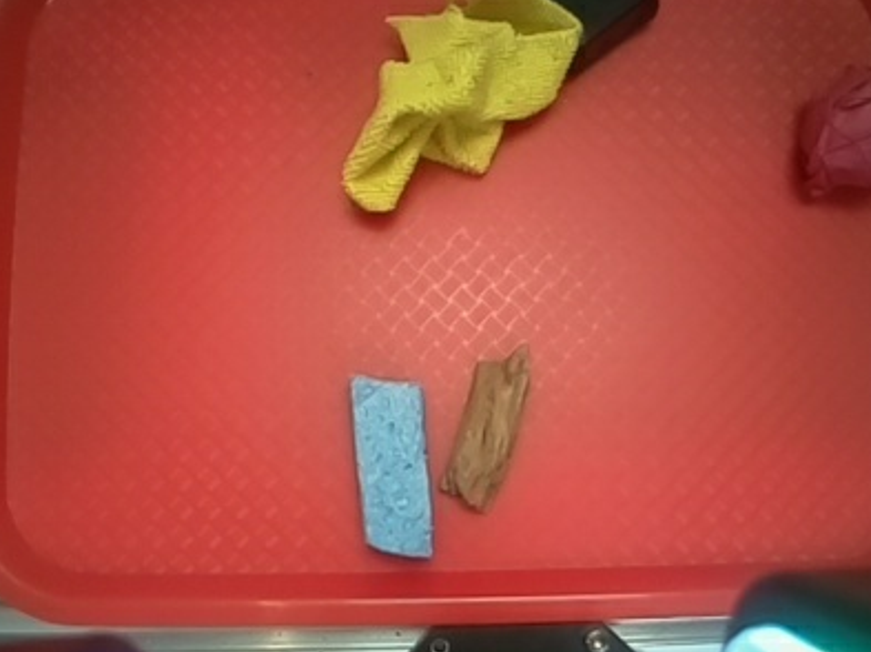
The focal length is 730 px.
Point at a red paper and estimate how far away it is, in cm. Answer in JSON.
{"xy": [861, 131], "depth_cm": 27.5}
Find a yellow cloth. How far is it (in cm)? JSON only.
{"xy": [448, 85], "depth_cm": 27.7}
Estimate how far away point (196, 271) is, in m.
0.297
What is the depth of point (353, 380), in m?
0.285
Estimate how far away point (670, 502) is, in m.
0.293
